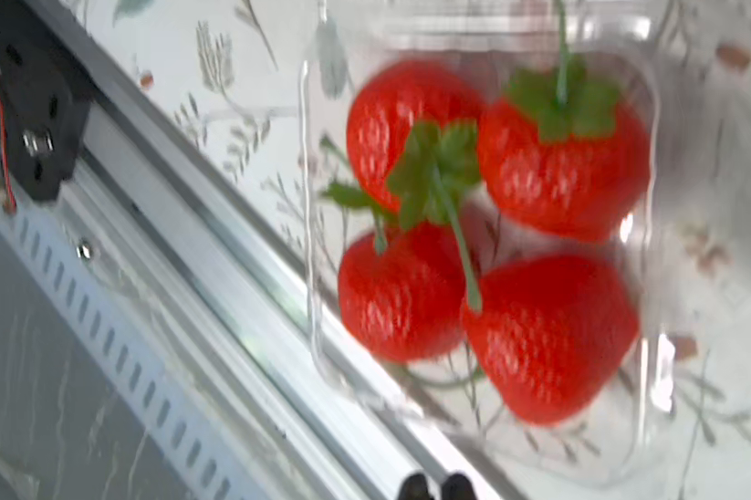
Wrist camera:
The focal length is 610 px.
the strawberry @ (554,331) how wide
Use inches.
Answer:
Roughly 1.6 inches.
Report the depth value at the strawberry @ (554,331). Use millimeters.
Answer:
That's 143 millimeters.
